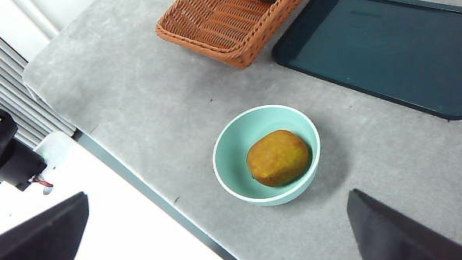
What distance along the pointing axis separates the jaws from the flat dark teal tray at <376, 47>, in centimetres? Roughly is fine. approx. 37 cm
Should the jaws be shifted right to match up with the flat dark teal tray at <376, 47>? yes
